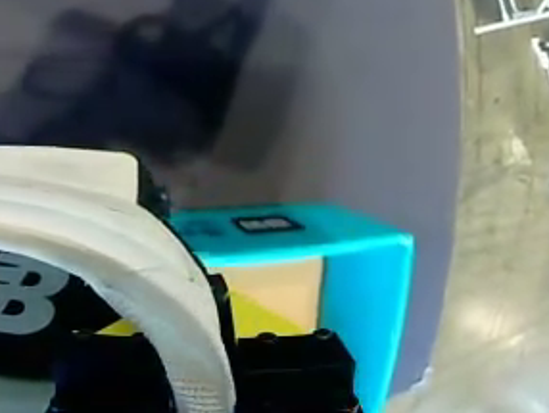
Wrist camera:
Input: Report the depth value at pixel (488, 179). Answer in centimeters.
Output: 176.4cm.
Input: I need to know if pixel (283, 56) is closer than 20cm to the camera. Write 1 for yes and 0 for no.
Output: 0
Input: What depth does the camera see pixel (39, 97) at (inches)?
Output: 12.6in.
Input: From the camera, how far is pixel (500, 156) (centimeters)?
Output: 177.8cm.
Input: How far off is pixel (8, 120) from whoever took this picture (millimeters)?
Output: 311mm.
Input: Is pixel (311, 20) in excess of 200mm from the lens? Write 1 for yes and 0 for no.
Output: 1
